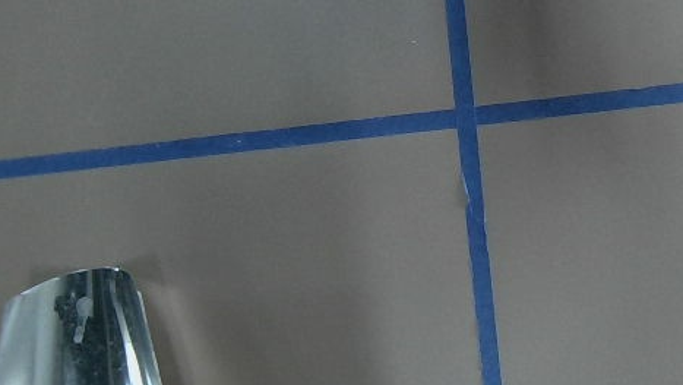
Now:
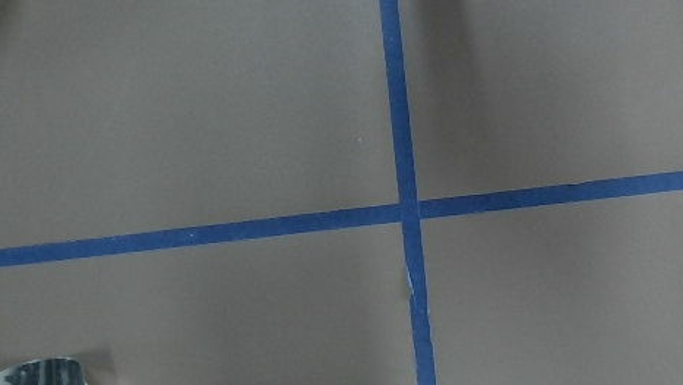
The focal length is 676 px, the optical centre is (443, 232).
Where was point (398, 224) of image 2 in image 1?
[454, 131]
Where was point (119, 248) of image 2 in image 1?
[162, 154]
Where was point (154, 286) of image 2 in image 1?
[201, 194]
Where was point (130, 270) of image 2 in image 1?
[175, 177]
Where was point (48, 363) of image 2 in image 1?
[96, 273]
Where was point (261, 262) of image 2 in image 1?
[311, 170]
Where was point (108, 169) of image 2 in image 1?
[148, 71]
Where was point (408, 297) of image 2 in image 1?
[464, 206]
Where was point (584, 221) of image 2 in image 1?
[646, 128]
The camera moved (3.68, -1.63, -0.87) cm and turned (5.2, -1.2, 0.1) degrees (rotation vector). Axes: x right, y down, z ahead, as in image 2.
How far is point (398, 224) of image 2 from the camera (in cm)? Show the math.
Same point in image 1: (454, 131)
Lens distortion: small
Without the rotation = (454, 131) rotated by (-5.2, 1.2, -0.1) degrees = (468, 193)
Shift in x = 468 − 398 = 70 px
Pixels from centre = 468 − 443 = 25 px
Depth = (focal length × move right − pixels from centre × move ahead) / shift = (676 × 3.68 − 25 × (-0.87)) / 70 = (2487.68 − (-21.75)) / 70 = 2509.43 / 70 = 35.8 cm
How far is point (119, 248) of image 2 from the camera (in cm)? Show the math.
Same point in image 1: (162, 154)
Lens distortion: small
Without the rotation = (162, 154) rotated by (-5.2, 1.2, -0.1) degrees = (180, 217)
Shift in x = 180 − 119 = 61 px
Pixels from centre = 180 − 443 = -263 px
Depth = (focal length × move right − pixels from centre × move ahead) / shift = (676 × 3.68 − (-263) × (-0.87)) / 61 = (2487.68 − 228.81) / 61 = 2258.87 / 61 = 37.0 cm
